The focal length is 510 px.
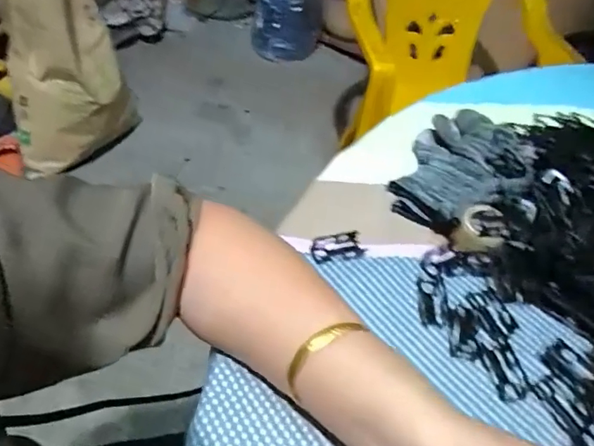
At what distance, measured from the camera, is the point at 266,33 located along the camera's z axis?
2.394 metres

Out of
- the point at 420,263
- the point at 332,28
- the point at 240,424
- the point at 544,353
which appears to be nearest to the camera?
the point at 240,424

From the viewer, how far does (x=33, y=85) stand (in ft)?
4.839

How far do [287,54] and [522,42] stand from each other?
1.084 meters

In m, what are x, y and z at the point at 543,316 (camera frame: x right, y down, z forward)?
(0.173, 0.066, 0.356)

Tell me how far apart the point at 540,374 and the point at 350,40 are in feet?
7.415

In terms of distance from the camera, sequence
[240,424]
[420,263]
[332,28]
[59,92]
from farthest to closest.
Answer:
[332,28] > [59,92] > [420,263] > [240,424]

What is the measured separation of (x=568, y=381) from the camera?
1.064 feet

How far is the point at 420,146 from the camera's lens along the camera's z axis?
1.570 feet

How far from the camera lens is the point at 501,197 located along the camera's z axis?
0.405 m

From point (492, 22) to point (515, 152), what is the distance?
139.1cm

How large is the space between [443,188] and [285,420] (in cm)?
23.2

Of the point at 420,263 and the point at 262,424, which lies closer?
the point at 262,424

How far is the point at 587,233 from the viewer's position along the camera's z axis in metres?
0.369

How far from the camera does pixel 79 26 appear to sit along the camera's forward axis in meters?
1.422

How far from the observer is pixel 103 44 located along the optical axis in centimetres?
146.0

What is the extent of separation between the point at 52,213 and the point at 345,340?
15.7 centimetres

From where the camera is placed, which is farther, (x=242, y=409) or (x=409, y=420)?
(x=242, y=409)

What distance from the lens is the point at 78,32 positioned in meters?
1.414

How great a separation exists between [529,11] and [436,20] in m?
0.315

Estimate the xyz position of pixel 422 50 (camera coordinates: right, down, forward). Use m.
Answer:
(0.385, -0.526, 1.551)

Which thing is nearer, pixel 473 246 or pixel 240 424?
pixel 240 424

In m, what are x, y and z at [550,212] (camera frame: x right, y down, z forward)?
(0.195, -0.008, 0.389)
